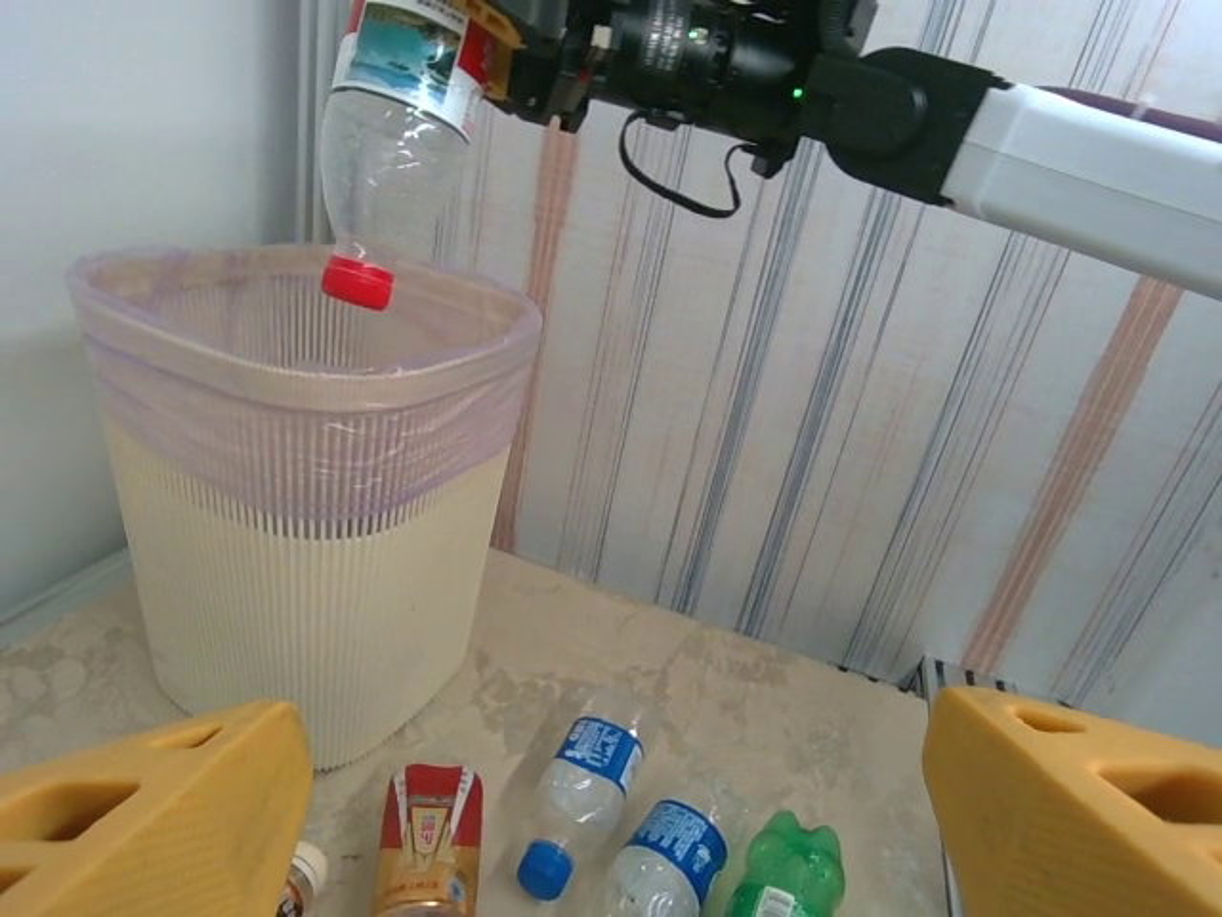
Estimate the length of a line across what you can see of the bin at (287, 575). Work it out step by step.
Real span ≈ 25.1 cm
Edges: (109, 456), (488, 545)
Span in the image = √((488 - 109)² + (545 - 456)²) = 389 px
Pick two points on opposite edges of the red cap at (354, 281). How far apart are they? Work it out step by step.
Real span ≈ 3.2 cm
Edges: (325, 271), (392, 294)
Span in the image = √((392 - 325)² + (294 - 271)²) = 71 px
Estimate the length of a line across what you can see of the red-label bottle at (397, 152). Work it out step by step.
Real span ≈ 6.3 cm
Edges: (323, 131), (461, 170)
Span in the image = √((461 - 323)² + (170 - 131)²) = 143 px
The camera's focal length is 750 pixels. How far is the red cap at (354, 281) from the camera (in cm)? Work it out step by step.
Depth = focal length · real span / span in the image = 750 · 3.2 / 71 = 33.8 cm
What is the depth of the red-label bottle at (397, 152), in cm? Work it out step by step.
Depth = focal length · real span / span in the image = 750 · 6.3 / 143 = 33.0 cm
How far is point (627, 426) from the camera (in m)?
0.78
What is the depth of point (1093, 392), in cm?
63.3
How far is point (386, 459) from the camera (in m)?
0.41
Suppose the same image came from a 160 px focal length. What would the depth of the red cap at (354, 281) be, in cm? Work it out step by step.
Depth = focal length · real span / span in the image = 160 · 3.2 / 71 = 7.2 cm
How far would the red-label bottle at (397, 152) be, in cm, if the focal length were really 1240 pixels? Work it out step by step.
Depth = focal length · real span / span in the image = 1240 · 6.3 / 143 = 54.6 cm
